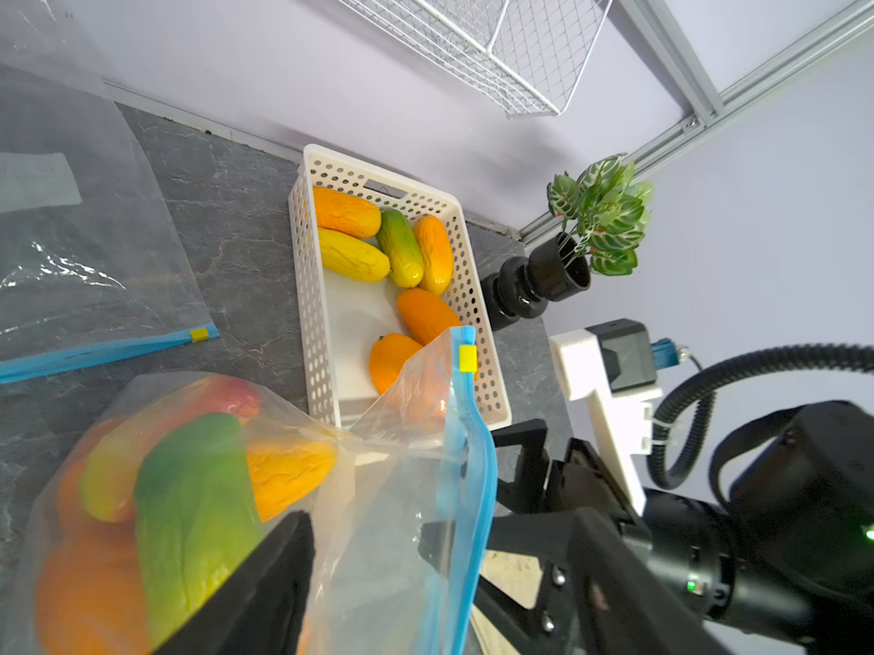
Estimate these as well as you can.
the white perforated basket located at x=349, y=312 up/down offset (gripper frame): 5 inches down.
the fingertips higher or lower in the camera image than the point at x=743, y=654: Higher.
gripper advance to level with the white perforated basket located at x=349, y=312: 15 inches.
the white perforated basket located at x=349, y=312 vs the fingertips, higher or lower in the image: Higher.
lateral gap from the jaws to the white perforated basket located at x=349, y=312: 4 inches to the left.
